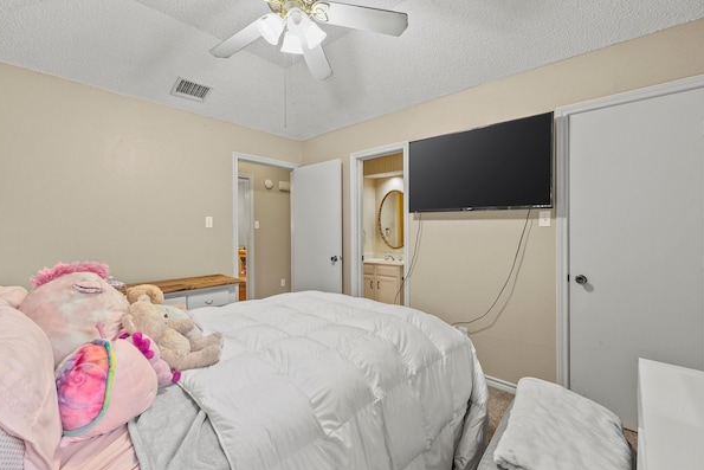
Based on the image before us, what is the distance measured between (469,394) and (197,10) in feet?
9.70

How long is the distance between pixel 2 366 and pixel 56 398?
0.59ft

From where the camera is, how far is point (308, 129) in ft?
12.9

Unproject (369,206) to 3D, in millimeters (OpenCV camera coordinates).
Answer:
(259, -422, 4759)

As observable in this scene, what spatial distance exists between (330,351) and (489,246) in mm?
1871

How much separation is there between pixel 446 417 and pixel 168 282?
2609 millimetres

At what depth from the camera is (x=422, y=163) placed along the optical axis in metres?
2.97

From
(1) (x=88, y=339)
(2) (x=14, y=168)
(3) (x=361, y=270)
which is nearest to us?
(1) (x=88, y=339)

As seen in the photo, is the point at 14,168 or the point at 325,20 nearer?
the point at 325,20

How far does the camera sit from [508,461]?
1128mm

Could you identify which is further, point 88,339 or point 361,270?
point 361,270

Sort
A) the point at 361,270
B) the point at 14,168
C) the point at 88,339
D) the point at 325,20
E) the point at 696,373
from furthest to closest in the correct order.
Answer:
the point at 361,270 → the point at 14,168 → the point at 325,20 → the point at 696,373 → the point at 88,339

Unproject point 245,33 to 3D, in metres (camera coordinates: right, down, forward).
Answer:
(-0.62, -1.16, 1.83)

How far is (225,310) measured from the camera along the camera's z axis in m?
1.90

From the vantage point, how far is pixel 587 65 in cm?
223

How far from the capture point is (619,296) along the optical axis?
2.12 metres

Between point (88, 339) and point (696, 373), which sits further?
point (696, 373)

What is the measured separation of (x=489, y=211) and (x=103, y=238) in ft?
10.6

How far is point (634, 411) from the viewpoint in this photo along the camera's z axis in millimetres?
2074

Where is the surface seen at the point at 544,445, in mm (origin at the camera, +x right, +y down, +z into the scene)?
(693, 757, 1170)

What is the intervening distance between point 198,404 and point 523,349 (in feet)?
7.89

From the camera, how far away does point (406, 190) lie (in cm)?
312

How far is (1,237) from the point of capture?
7.28 ft
